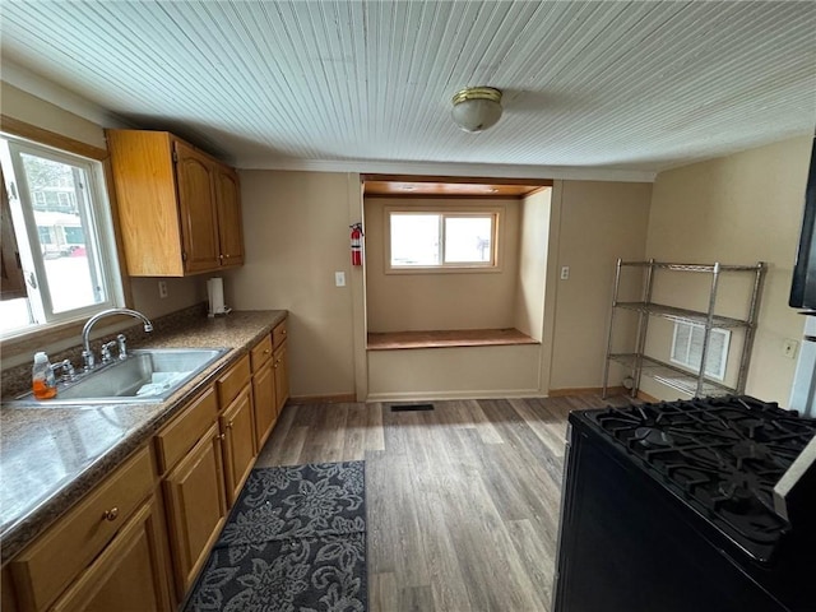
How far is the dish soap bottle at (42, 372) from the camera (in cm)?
129.8
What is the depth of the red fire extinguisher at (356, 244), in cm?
293.9
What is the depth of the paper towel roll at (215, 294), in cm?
274.2
